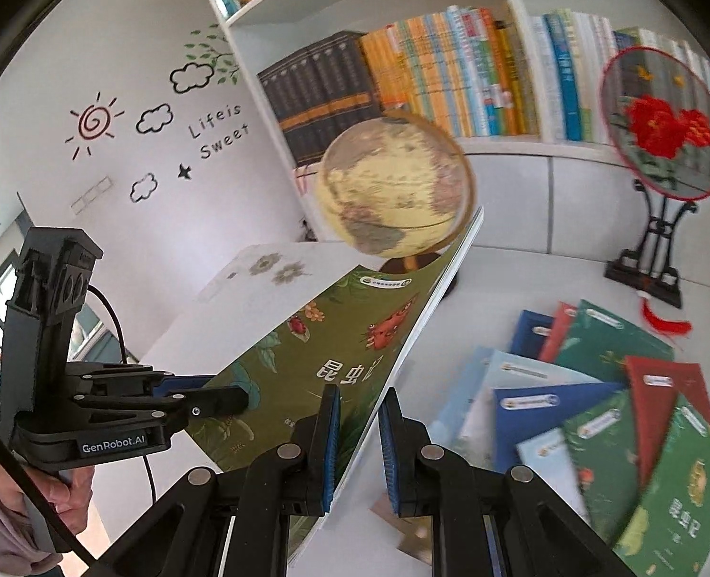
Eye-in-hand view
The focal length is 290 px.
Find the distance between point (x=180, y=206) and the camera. 1.380 metres.
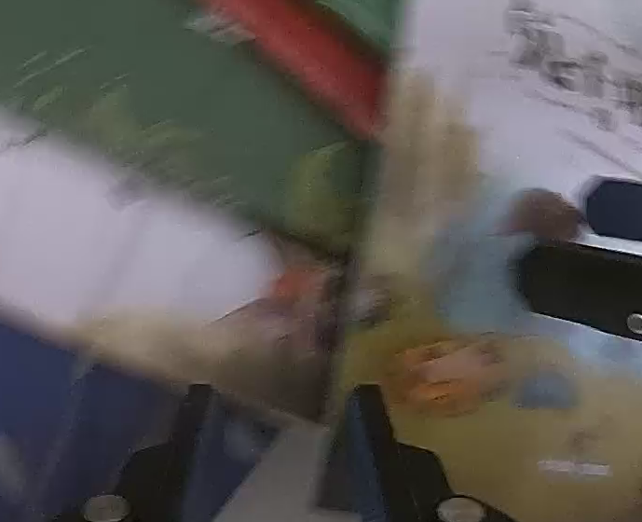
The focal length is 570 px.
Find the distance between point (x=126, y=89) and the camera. 0.145 metres.
